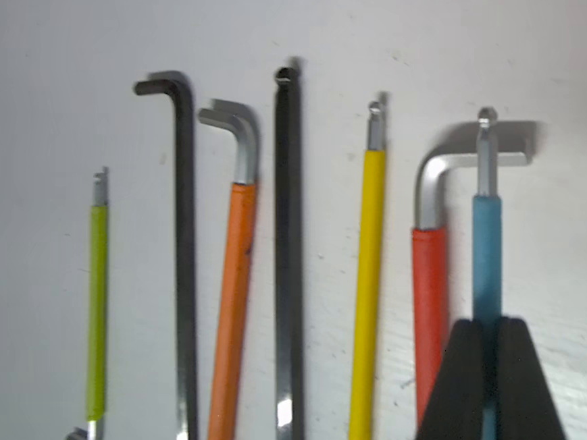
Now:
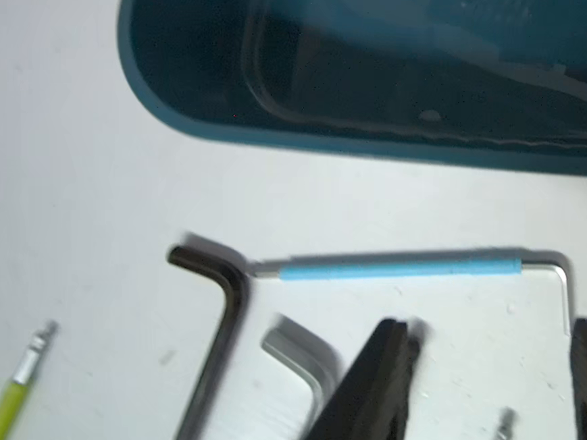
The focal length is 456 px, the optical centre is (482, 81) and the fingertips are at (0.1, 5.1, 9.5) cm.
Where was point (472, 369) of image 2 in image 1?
[338, 74]
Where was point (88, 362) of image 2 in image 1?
[127, 181]
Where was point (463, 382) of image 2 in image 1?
[334, 87]
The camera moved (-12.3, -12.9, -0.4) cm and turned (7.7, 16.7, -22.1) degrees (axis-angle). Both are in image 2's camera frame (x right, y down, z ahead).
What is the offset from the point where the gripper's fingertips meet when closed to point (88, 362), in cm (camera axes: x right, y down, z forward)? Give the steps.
Same point in image 1: (127, 181)
Lens distortion: small
Corrected for the turn = (127, 181) rotated by (-7.7, -16.7, 22.1) degrees = (-204, 63)
Disparity in y = 63 − 362 = -299 px
Pixels from centre = 63 − 81 = -18 px
Depth = (focal length × move down − pixels from centre × move ahead) / disparity = (456 × (-12.9) − (-18) × (-0.4)) / (-299) = (-5882.4 − 7.2) / (-299) = -5889.6 / (-299) = 19.7 cm
Right of the camera ≈ -17.1 cm
Down from the camera ≈ 11.4 cm
Offset = (right, down, depth) − fingertips = (-17.1, 11.4, 19.7) − (0.1, 5.1, 9.5) = (-17.2, 6.3, 10.2) cm
Is that point where the fingertips would close? no
